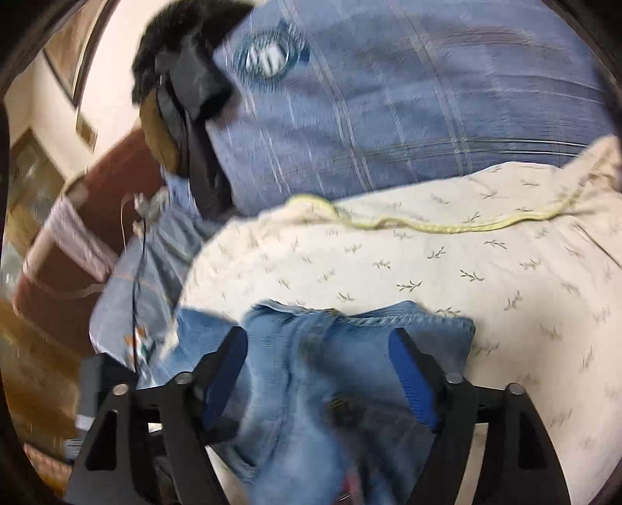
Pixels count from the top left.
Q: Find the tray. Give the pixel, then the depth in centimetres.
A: not found
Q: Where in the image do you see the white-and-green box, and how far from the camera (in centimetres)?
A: not visible
Q: Find the sheet and give the pixel.
A: x=428, y=264
Q: Point to a blue plaid pillow, then give the depth in centimetres.
A: x=408, y=97, 24.1 cm
Q: Please compare pixel x=399, y=122 and pixel x=224, y=253 and say which is nearer to the camera.
A: pixel x=399, y=122
